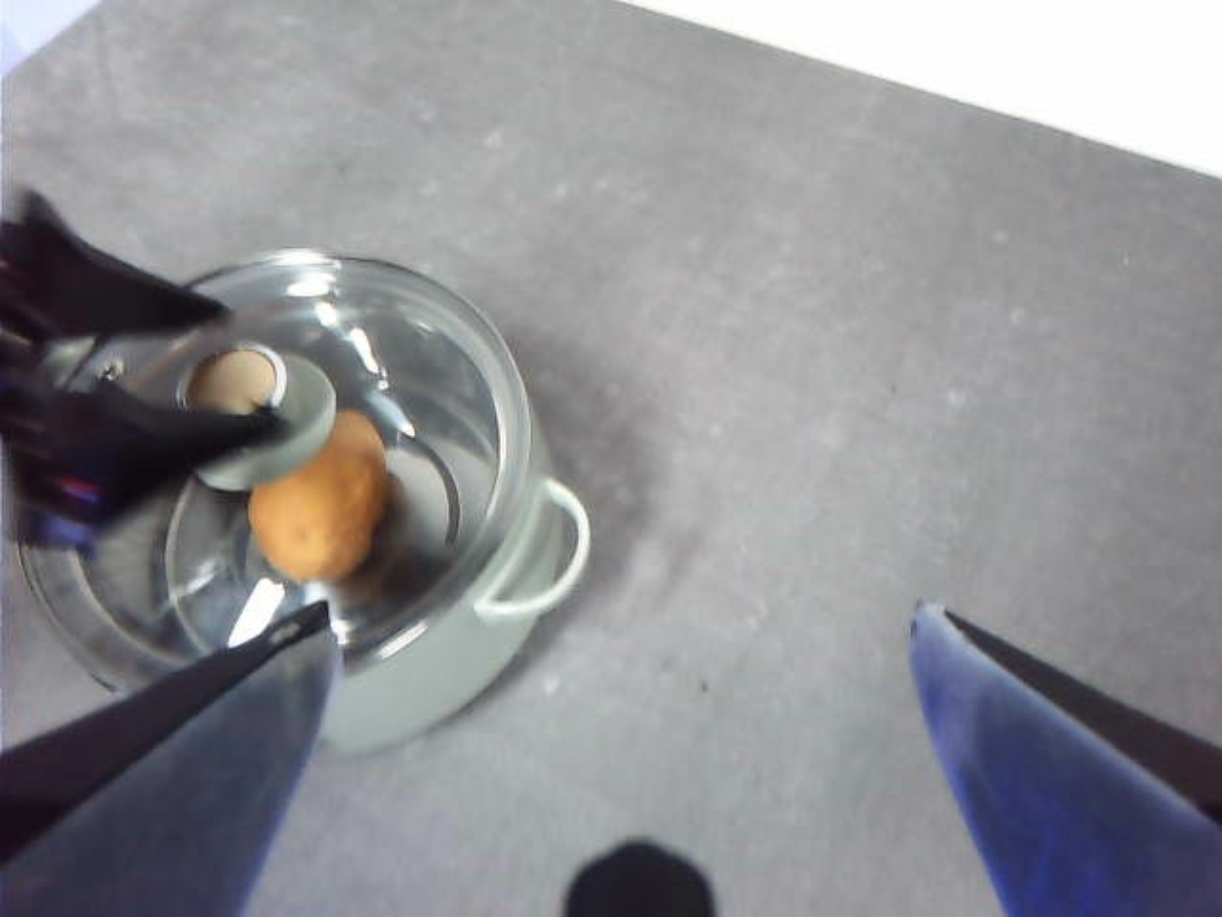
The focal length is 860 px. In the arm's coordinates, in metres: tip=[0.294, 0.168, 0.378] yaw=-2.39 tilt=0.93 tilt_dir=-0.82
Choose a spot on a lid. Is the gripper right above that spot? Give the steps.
Lid: at (430, 373)
Going straight down, the gripper lands at: (617, 880)
Offset right in the image ~ -0.109 m
Offset up in the image ~ 0.246 m
Image right, in the arm's axes = (cos(yaw), sin(yaw)) = (cos(-2.39), sin(-2.39)) = (-0.731, -0.683)
Image up, in the arm's axes = (-sin(yaw), cos(yaw)) = (0.683, -0.731)
Move = offset right * image right + offset up * image up = -0.109 * (-0.731, -0.683) + 0.246 * (0.683, -0.731) = (0.248, -0.105) m
New position = tip + move = (0.294, 0.168) + (0.248, -0.105) = (0.542, 0.063) m
Length of the move = sqrt(0.248**2 + (-0.105)**2) = 0.269 m
Lined up (within 0.02 m)? 0.269 >= 0.02, so no
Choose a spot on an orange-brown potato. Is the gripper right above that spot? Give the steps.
Orange-brown potato: at (321, 507)
Going straight down, the gripper lands at: (617, 880)
Offset right in the image ~ -0.152 m
Offset up in the image ~ 0.157 m
Image right, in the arm's axes = (cos(yaw), sin(yaw)) = (cos(-2.39), sin(-2.39)) = (-0.731, -0.683)
Image up, in the arm's axes = (-sin(yaw), cos(yaw)) = (0.683, -0.731)
Move = offset right * image right + offset up * image up = -0.152 * (-0.731, -0.683) + 0.157 * (0.683, -0.731) = (0.218, -0.011) m
New position = tip + move = (0.294, 0.168) + (0.218, -0.011) = (0.512, 0.157) m
Length of the move = sqrt(0.218**2 + (-0.011)**2) = 0.218 m
Lined up (within 0.02 m)? 0.218 >= 0.02, so no
